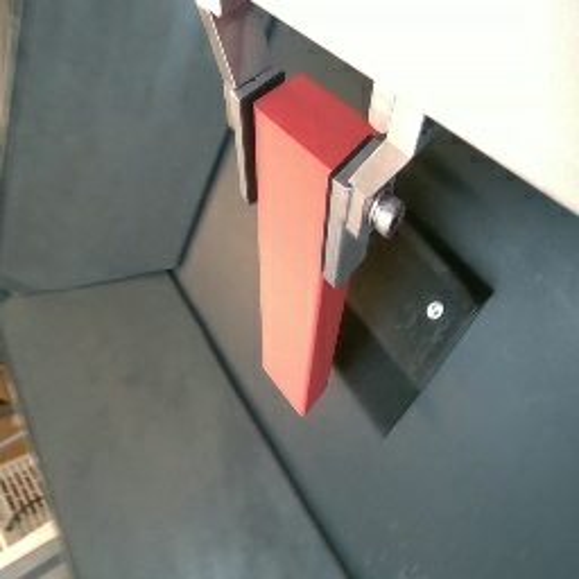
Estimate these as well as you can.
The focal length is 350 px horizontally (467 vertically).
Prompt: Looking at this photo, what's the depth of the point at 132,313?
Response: 44.0 cm

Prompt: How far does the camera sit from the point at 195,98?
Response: 36.7 cm

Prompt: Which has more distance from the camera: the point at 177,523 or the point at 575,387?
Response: the point at 177,523

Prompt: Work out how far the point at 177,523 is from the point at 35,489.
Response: 100.9 cm

